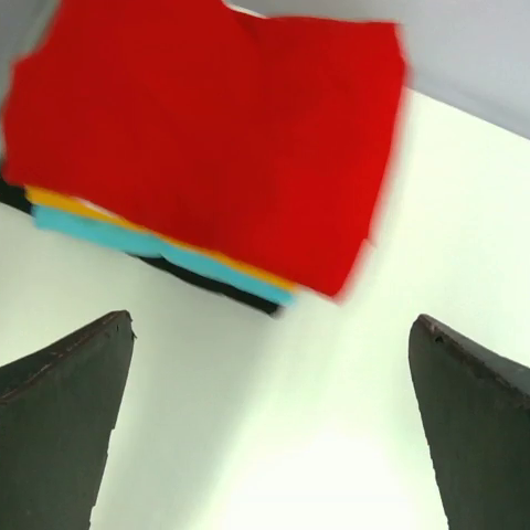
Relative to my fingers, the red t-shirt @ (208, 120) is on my left.
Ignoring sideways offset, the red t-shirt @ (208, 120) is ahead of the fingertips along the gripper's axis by 0.217 metres.
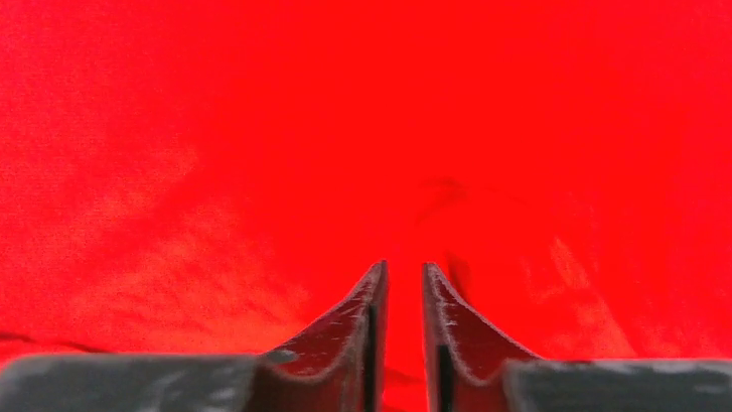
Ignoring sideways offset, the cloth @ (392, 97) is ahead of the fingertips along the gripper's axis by 0.072 metres.
